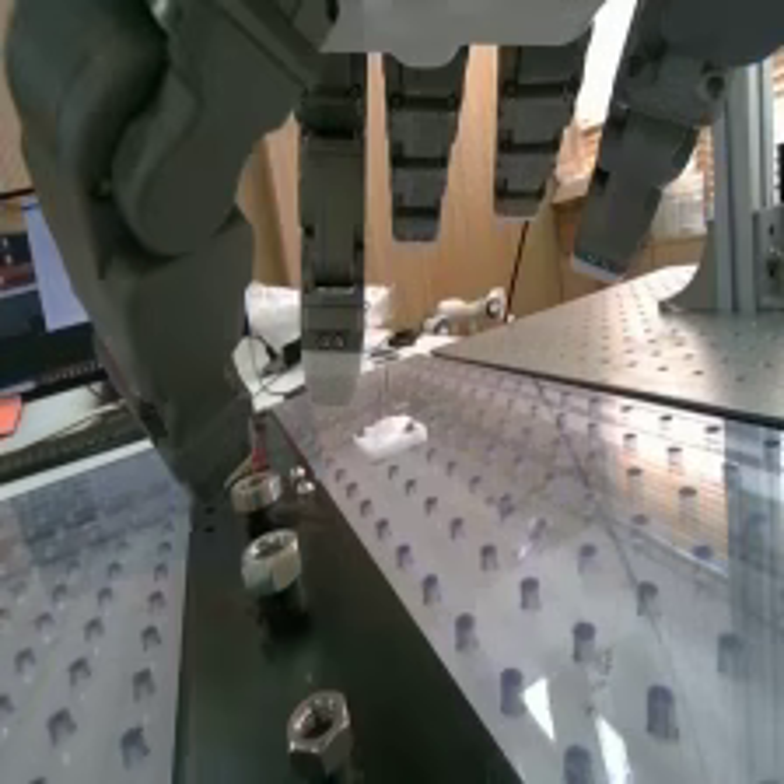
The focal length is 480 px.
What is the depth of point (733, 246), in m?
0.388
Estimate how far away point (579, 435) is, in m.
0.252
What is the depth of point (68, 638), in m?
0.196
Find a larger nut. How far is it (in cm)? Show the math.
Pixel: (320, 729)
Opposite edges: (288, 736), (351, 736)
Size in the image = 351 - 288 = 63 px
Physical size ~ 1.3 cm
Distance from the camera = focal length * physical size / size in the image = 480 * 1.3 / 63 = 9.9 cm
